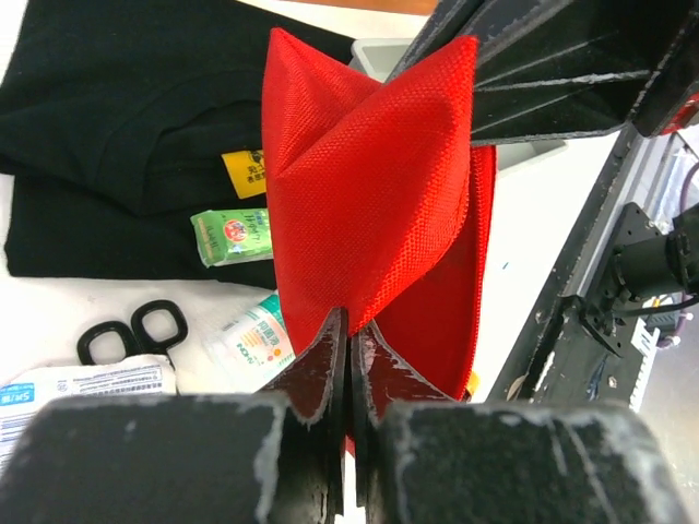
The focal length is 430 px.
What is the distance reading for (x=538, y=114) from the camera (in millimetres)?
136

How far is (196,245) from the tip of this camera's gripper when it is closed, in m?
0.165

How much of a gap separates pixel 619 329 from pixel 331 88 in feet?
1.478

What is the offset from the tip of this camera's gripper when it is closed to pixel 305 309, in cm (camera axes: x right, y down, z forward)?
(-1.6, -0.2, 0.7)

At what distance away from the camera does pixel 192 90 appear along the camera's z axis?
29.5 centimetres

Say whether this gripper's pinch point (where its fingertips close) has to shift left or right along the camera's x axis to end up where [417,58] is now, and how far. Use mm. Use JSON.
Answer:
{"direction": "right", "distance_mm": 20}

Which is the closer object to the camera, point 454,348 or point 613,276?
point 454,348

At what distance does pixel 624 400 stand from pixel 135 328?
463 millimetres

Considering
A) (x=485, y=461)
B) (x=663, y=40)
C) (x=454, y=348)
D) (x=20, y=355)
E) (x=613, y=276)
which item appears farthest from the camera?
(x=613, y=276)

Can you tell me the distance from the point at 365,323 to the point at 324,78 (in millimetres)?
85

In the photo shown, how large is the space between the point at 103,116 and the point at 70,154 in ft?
0.108

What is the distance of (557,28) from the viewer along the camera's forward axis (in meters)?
0.109

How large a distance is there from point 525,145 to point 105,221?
41.3 centimetres

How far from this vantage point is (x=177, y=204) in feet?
0.904

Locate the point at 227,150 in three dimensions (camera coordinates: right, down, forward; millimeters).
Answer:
(-86, -75, 286)

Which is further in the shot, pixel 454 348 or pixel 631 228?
pixel 631 228

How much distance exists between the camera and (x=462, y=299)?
17.0cm

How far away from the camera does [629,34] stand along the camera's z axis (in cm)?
11.1

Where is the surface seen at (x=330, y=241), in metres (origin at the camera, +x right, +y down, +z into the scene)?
(-0.008, -0.006, 0.135)

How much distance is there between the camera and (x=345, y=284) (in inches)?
5.29

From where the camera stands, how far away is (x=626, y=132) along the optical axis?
1.970 ft

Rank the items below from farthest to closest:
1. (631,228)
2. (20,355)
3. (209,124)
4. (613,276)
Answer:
(631,228), (613,276), (209,124), (20,355)

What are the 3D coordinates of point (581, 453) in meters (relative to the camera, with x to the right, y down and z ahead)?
(0.017, 0.014, 0.031)

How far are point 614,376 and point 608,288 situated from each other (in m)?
0.094

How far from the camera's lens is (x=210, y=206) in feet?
0.937

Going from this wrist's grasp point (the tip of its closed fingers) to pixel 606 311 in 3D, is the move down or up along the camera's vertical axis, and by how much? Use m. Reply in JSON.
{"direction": "down", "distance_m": 0.035}

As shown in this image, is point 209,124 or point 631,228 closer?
point 209,124
